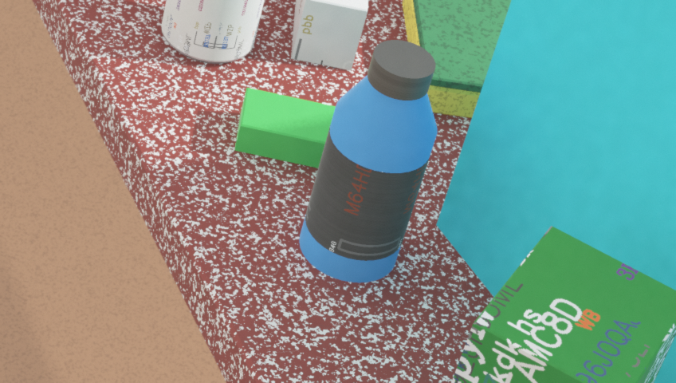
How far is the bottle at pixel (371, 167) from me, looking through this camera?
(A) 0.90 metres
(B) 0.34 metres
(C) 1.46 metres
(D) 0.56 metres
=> A
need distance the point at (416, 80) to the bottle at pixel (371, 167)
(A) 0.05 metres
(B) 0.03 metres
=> A
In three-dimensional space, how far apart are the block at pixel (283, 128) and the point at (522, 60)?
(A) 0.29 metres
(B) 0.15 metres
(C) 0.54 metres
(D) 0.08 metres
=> B
